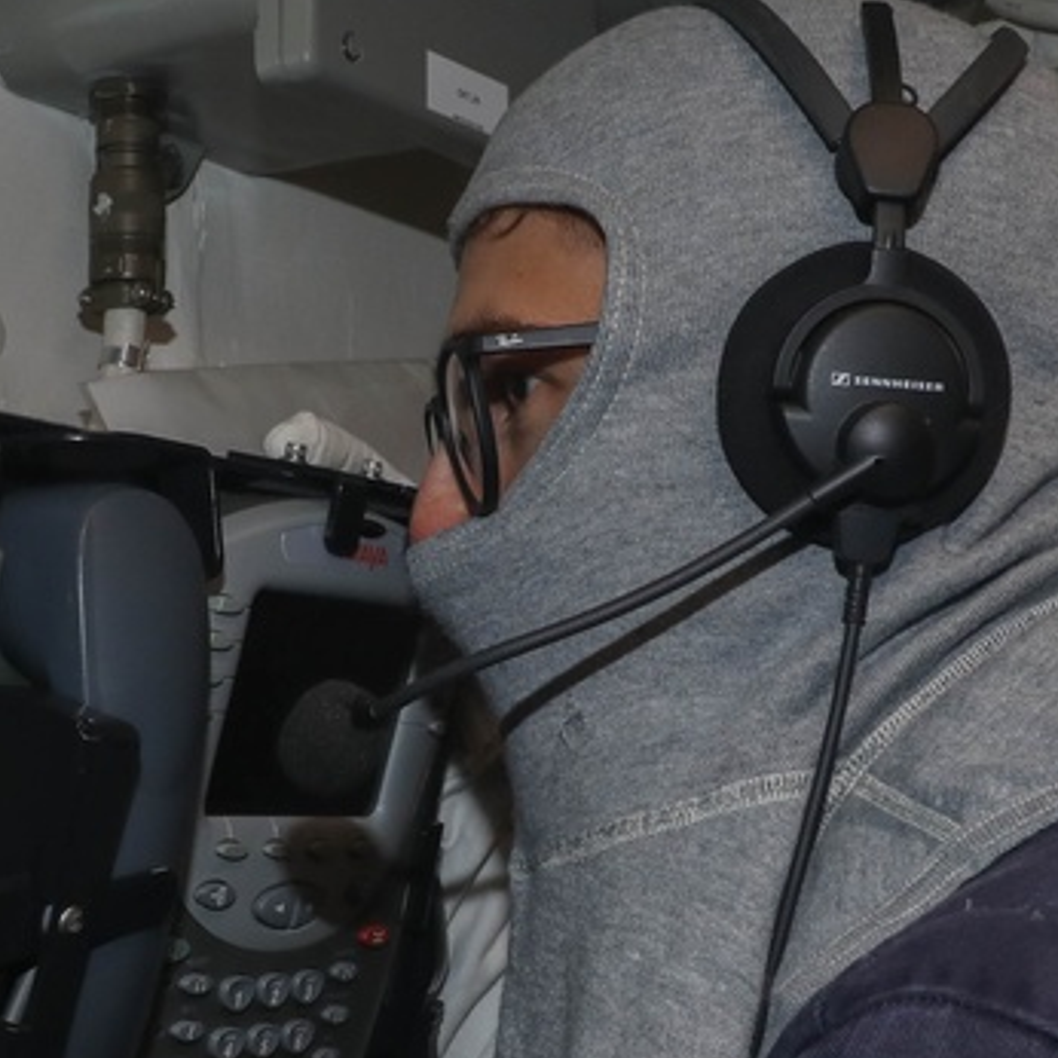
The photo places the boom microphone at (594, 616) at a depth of 895 millimetres.
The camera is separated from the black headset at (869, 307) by 882 millimetres.
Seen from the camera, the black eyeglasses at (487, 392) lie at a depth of 967 millimetres.
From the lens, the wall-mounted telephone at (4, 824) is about 934 millimetres away.
